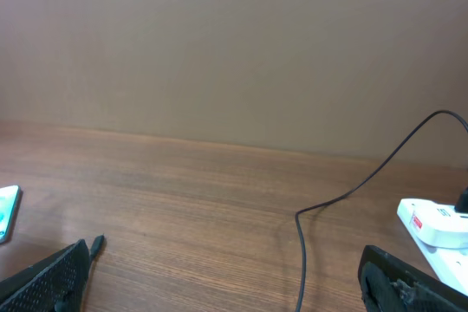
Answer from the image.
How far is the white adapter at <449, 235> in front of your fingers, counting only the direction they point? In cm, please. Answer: 17.1 centimeters.
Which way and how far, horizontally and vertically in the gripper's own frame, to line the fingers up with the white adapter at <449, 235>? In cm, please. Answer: 24.6 centimeters right / 13.6 centimeters down.
